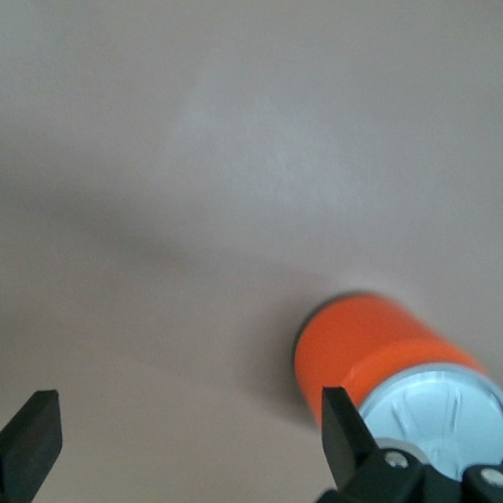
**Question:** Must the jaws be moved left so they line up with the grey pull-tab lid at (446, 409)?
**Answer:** No.

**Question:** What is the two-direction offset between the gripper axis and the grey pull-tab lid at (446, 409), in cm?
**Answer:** 22.4 cm to the right / 13.4 cm down.

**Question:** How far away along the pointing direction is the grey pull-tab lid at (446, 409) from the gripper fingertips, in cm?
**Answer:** About 23.3 cm.

